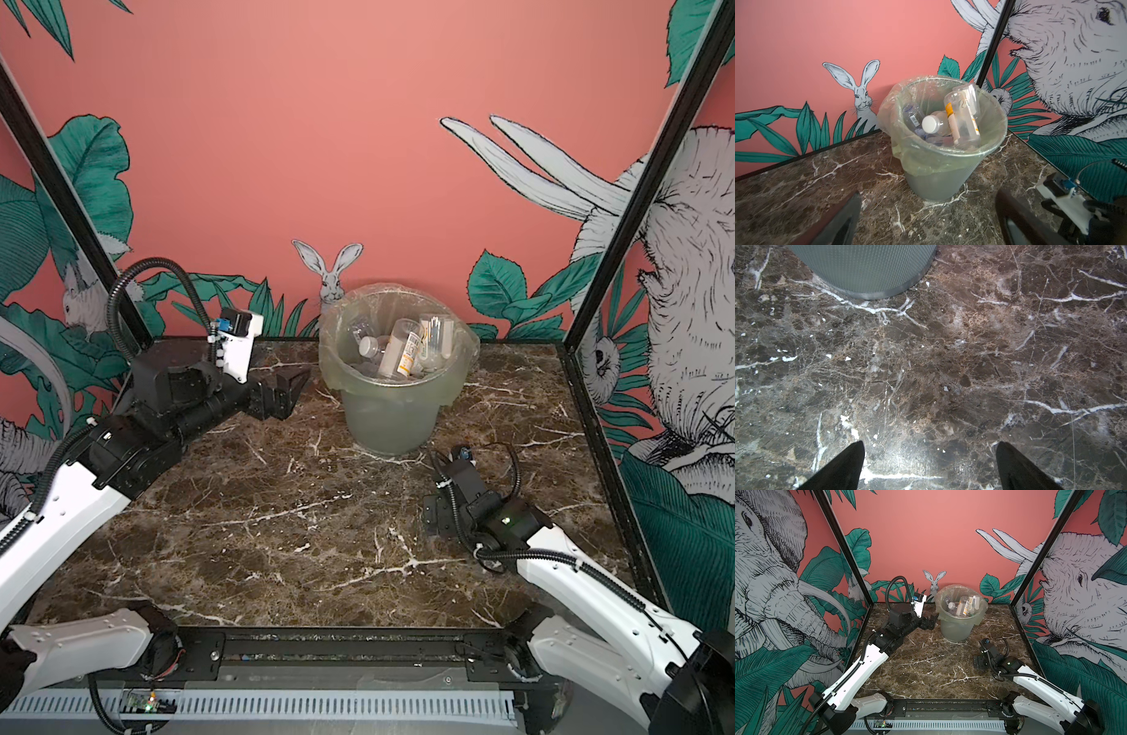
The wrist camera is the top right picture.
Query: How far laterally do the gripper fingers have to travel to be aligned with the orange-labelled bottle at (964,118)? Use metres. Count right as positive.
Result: +0.086
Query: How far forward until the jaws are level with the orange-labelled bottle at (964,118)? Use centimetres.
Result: 20.8
